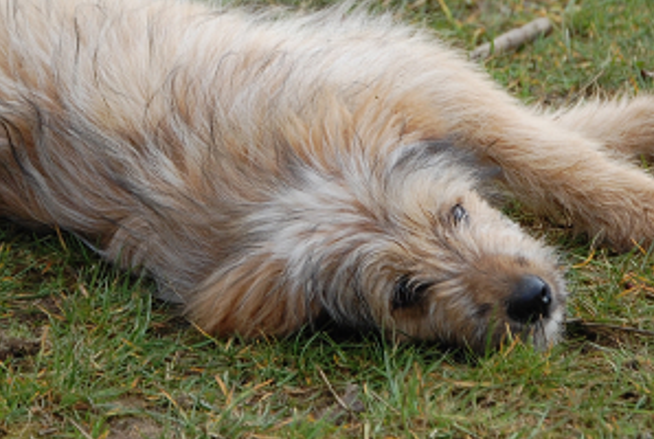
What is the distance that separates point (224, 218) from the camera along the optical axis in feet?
12.7

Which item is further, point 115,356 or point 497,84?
point 497,84

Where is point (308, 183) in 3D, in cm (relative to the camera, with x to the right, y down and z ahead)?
(-6, -11, 382)

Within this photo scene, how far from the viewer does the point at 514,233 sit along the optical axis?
3.84 m

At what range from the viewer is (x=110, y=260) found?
4101 millimetres

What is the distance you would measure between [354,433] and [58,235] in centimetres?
136

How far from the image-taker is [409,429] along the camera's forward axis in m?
3.42

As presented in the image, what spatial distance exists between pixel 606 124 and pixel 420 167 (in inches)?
36.1

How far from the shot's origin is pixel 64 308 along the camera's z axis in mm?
3972

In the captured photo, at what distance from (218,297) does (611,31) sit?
7.37 ft

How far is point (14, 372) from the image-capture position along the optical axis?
12.4ft

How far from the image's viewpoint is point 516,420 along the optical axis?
343 cm

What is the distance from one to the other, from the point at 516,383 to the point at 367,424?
1.44 ft

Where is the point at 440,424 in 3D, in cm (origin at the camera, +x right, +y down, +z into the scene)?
(30, 54, 341)

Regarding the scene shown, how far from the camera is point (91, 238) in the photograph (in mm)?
4183

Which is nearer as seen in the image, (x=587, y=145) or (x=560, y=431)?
(x=560, y=431)

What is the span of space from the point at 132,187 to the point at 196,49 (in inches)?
23.9

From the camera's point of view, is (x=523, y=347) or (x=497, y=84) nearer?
(x=523, y=347)

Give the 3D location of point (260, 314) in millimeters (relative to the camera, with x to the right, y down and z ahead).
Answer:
(-199, 282, 3759)

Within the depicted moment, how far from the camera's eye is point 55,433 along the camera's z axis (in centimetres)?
357

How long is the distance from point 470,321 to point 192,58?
4.45 ft
